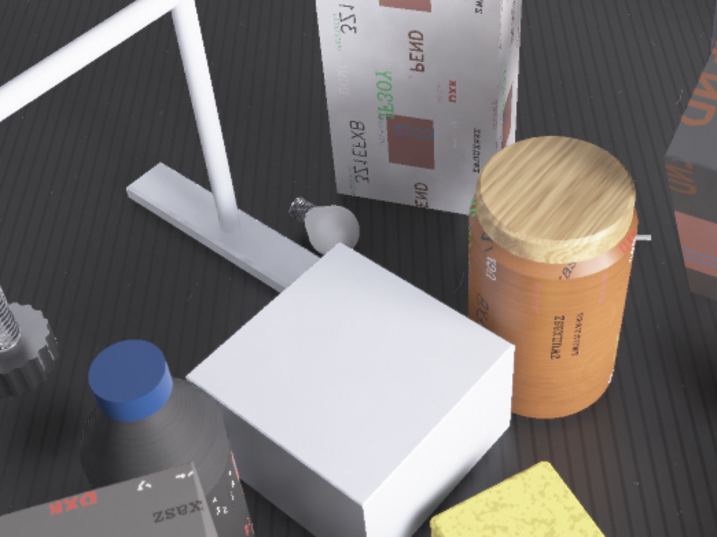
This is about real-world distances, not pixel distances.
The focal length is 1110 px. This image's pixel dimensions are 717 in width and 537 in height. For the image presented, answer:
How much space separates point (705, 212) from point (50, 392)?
0.363m

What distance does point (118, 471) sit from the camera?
1.454ft

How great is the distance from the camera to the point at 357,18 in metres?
0.598

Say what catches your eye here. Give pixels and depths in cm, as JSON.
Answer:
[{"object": "bulb", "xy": [326, 224], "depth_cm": 64.9}]

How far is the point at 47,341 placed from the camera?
0.578 m

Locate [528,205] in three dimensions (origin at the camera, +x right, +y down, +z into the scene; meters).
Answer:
(0.077, -0.029, 0.499)

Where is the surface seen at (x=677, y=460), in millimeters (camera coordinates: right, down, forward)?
(162, 98, 561)

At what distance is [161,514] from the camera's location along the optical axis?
36.9 centimetres

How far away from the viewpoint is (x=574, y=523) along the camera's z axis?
510mm

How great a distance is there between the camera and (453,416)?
1.679 ft

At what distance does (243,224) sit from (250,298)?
0.051m

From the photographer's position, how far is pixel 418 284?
65.1 cm

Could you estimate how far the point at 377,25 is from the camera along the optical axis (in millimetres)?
598
